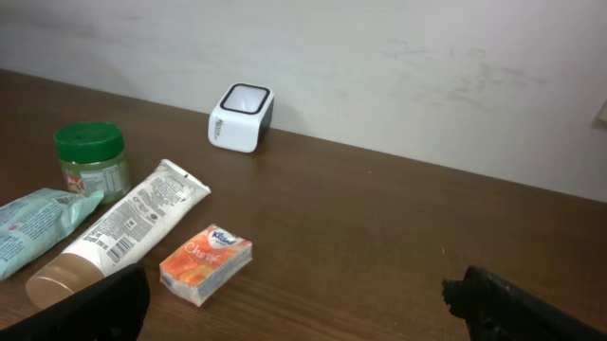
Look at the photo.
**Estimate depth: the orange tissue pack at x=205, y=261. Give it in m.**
approximately 0.283 meters

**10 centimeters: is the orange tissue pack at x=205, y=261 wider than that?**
nope

